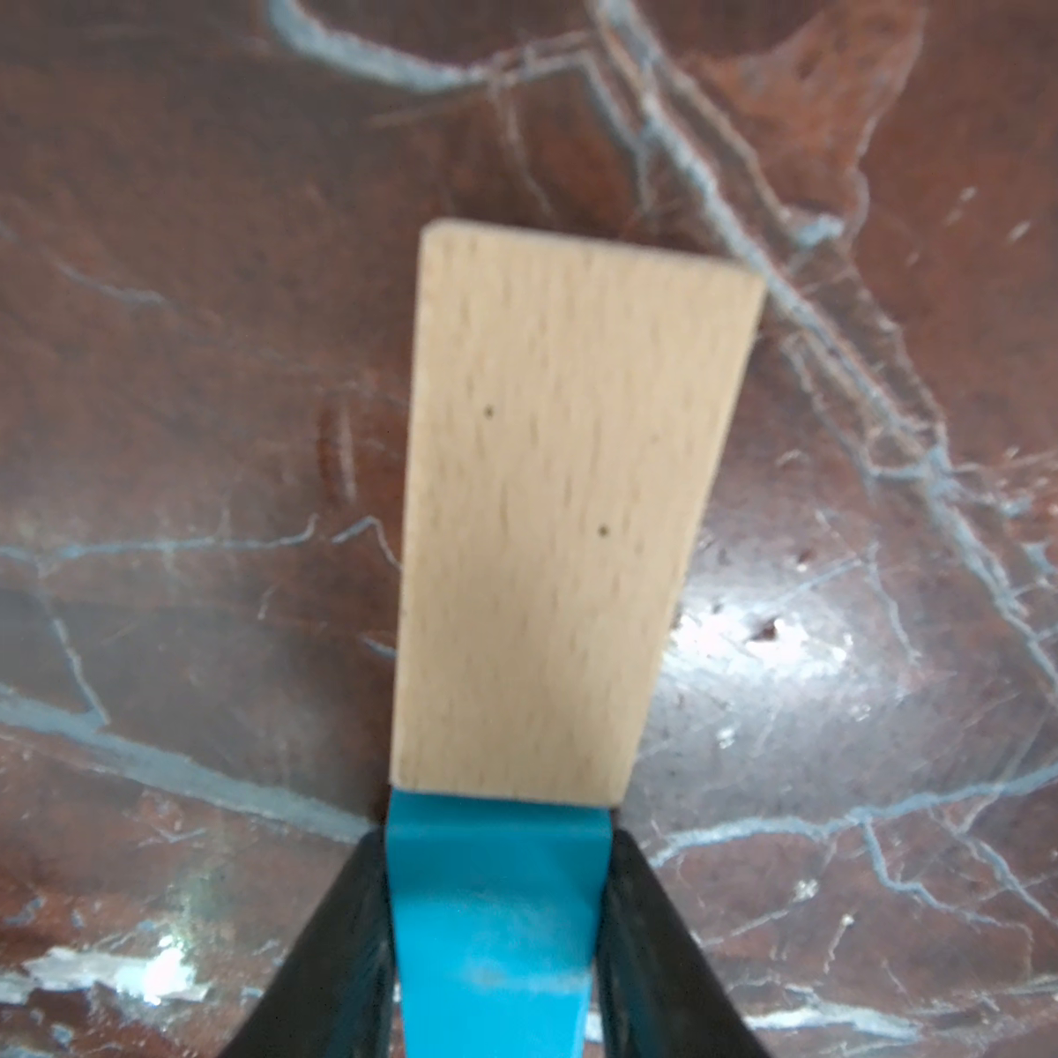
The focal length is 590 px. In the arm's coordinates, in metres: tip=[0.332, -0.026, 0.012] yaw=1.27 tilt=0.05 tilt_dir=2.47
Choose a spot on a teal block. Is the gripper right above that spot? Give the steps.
Teal block: pixel (493, 915)
Spot straight below the gripper: (497, 862)
Gap right in the picture ≈ 0.000 m
Gap up in the picture ≈ 0.004 m
Picture right, in the arm's axes = (cos(yaw), sin(yaw)) = (cos(1.27), sin(1.27)) = (0.296, 0.955)
Picture up, in the arm's axes = (-sin(yaw), cos(yaw)) = (-0.955, 0.296)
Move = gap right × picture right + gap up × picture up = 0.000 × (0.296, 0.955) + 0.004 × (-0.955, 0.296) = (-0.004, 0.001) m
New position = tip + move = (0.332, -0.026) + (-0.004, 0.001) = (0.328, -0.025) m
Length of the move = √((-0.004)² + 0.001²) = 0.004 m
Lined up (within 0.02 m)? 0.004 < 0.02, so yes
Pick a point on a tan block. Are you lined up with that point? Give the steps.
Tan block: pixel (569, 504)
Spot straight below the gripper: (497, 862)
Gap right in the picture ≈ 0.007 m
Gap up in the picture ≈ 0.063 m
Picture right, in the arm's axes = (cos(yaw), sin(yaw)) = (cos(1.27), sin(1.27)) = (0.296, 0.955)
Picture up, in the arm's axes = (-sin(yaw), cos(yaw)) = (-0.955, 0.296)
Move = gap right × picture right + gap up × picture up = 0.007 × (0.296, 0.955) + 0.063 × (-0.955, 0.296) = (-0.058, 0.025) m
New position = tip + move = (0.332, -0.026) + (-0.058, 0.025) = (0.274, -0.001) m
Length of the move = √((-0.058)² + 0.025²) = 0.063 m
Lined up (within 0.02 m)? 0.063 ≥ 0.02, so no
